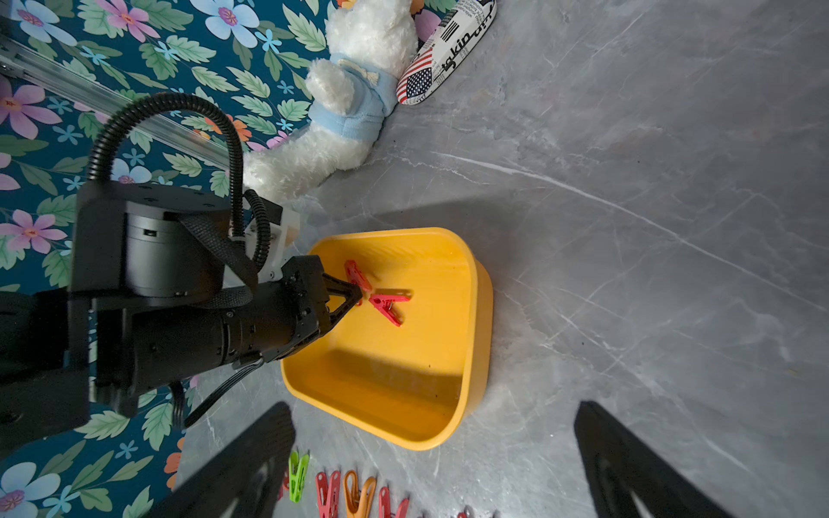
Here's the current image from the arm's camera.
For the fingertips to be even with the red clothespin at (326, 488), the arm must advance 12 centimetres.
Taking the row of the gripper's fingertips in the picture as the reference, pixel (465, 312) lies above it.
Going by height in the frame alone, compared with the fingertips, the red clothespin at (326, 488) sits lower.
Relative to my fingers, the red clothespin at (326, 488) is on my left.
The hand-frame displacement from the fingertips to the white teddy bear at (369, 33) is 7 centimetres to the left, 15 centimetres up and 36 centimetres forward.
